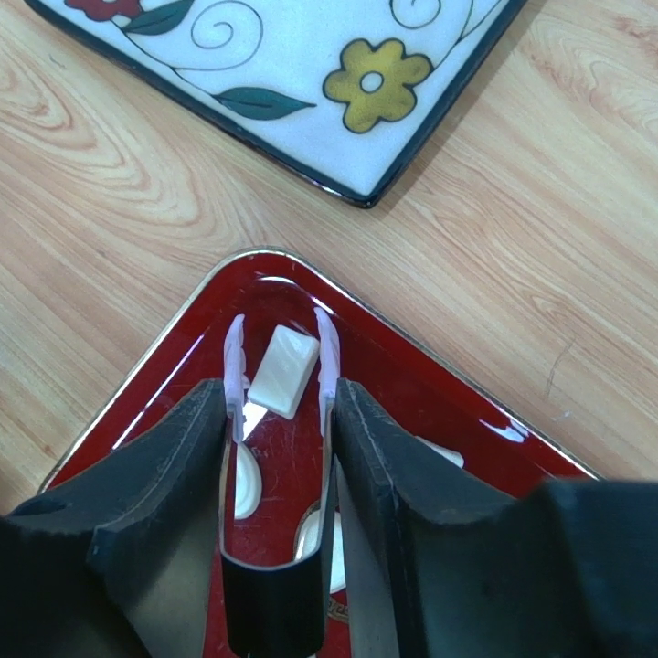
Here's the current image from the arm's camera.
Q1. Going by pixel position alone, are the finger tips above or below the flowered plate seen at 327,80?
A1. below

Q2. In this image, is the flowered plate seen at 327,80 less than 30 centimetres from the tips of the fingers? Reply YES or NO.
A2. YES

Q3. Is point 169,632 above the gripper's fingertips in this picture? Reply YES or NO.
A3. NO

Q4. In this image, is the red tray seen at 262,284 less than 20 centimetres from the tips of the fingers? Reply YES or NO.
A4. YES

